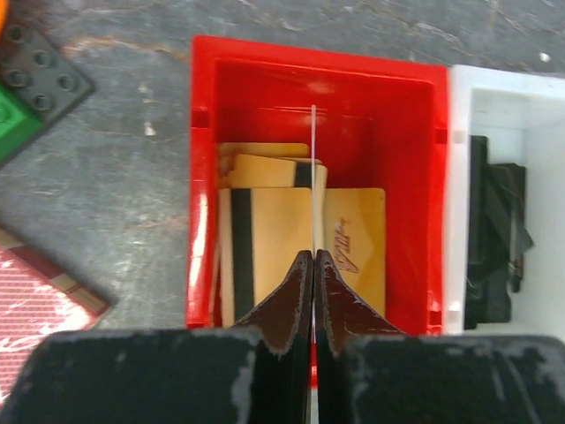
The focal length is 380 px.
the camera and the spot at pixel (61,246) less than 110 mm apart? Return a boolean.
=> False
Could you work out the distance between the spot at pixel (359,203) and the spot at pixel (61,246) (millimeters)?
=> 173 mm or so.
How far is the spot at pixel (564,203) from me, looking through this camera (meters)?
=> It's 0.232 m away.
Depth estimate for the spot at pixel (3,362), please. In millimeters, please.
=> 208 mm, roughly.
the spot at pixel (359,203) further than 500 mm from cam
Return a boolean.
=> False
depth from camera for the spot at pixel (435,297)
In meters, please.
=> 0.178 m from the camera.
